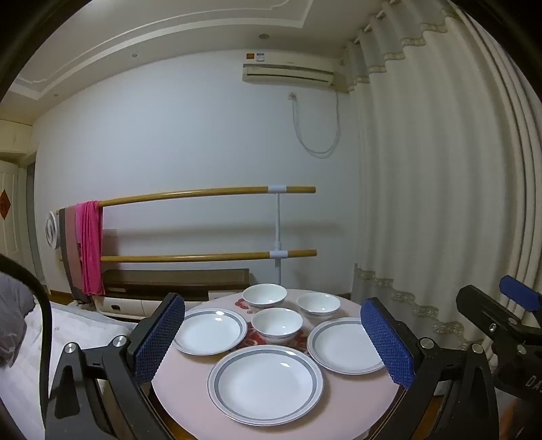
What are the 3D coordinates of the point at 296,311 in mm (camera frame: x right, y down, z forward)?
(73, 228, 583)

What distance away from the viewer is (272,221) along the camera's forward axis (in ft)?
6.019

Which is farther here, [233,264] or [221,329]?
[233,264]

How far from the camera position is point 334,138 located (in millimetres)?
1735

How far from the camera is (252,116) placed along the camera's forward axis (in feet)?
5.434

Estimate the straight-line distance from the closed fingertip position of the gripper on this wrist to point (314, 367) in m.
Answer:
0.338

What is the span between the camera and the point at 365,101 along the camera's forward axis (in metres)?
1.271

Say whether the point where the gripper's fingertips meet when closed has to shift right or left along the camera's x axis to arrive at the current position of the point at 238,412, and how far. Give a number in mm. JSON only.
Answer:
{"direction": "left", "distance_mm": 56}

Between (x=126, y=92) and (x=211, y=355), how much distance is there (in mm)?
2504

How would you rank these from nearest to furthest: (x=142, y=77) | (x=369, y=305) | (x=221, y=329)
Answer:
(x=369, y=305) → (x=221, y=329) → (x=142, y=77)

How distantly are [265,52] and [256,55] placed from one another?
90mm

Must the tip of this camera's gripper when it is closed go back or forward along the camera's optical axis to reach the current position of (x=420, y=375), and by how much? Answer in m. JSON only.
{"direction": "back", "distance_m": 0.082}

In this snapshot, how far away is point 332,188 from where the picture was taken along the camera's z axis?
5.976 feet

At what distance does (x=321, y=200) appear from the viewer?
6.031ft

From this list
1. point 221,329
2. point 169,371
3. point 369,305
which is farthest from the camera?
point 221,329

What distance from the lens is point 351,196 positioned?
1.841 m

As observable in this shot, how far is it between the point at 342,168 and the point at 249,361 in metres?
1.786

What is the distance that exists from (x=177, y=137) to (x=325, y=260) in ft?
5.890

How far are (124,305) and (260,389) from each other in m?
1.684

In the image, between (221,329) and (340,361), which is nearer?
(340,361)

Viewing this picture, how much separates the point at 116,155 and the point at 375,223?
246.8 centimetres

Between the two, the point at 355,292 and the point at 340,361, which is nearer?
the point at 340,361

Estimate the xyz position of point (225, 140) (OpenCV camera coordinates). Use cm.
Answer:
(-40.5, -80.7, 168.5)

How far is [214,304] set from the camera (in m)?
0.613

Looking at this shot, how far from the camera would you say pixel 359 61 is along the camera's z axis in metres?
1.168

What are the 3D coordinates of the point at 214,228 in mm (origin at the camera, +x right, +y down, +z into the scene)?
(-503, -42, 1812)

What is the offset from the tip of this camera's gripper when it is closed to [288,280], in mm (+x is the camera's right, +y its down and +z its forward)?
(155, 412, 1833)
